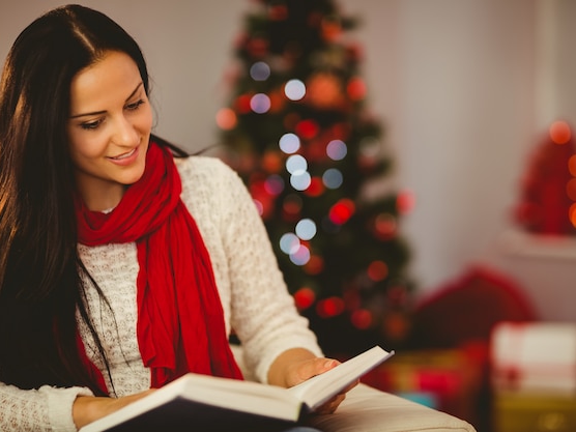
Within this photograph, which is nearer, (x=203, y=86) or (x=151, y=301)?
(x=151, y=301)

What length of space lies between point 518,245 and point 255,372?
2267 millimetres

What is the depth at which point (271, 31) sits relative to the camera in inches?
120

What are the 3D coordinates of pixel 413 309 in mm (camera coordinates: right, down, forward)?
(535, 396, 3544)

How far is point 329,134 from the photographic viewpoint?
3.06 m

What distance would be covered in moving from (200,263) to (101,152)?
0.26 meters

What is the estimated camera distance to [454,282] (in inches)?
142

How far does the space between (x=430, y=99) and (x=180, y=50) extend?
1.19 m

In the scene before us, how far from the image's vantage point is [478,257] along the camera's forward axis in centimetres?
374

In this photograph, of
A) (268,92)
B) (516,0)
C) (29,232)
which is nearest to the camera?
(29,232)

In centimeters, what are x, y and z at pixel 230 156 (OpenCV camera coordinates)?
(-21, -22, 307)

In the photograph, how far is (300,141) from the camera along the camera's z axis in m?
3.03

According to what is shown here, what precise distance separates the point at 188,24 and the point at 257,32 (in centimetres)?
47

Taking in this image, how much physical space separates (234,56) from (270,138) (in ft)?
1.15

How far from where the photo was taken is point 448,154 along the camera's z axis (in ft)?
12.4

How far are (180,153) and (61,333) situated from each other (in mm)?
400

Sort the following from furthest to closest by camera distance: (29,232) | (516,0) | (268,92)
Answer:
(516,0)
(268,92)
(29,232)

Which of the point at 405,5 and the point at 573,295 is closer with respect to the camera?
the point at 573,295

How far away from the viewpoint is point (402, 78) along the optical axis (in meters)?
3.91

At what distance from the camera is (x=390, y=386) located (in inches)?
112

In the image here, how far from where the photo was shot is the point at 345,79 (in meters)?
3.07

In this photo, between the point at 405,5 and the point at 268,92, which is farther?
the point at 405,5

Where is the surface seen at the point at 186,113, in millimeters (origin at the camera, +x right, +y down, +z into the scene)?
(-412, -418, 3401)
